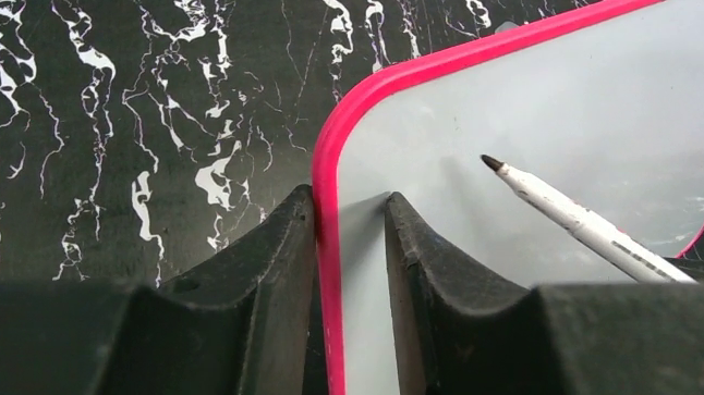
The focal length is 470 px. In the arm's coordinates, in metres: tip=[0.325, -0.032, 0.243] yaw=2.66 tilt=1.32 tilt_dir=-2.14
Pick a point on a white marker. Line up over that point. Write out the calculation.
White marker: at (645, 267)
Spot straight below the gripper: (349, 197)
Offset right in the picture ≈ 0.083 m
Offset up in the picture ≈ -0.022 m
Picture right, in the arm's axes = (cos(yaw), sin(yaw)) = (cos(2.66), sin(2.66)) = (-0.886, 0.463)
Picture up, in the arm's axes = (-sin(yaw), cos(yaw)) = (-0.463, -0.886)
Move = offset right × picture right + offset up × picture up = 0.083 × (-0.886, 0.463) + (-0.022) × (-0.463, -0.886) = (-0.063, 0.058) m
New position = tip + move = (0.325, -0.032) + (-0.063, 0.058) = (0.262, 0.026) m
Length of the move = √((-0.063)² + 0.058²) = 0.086 m
Already lined up (within 0.02 m)? 0.086 ≥ 0.02, so no
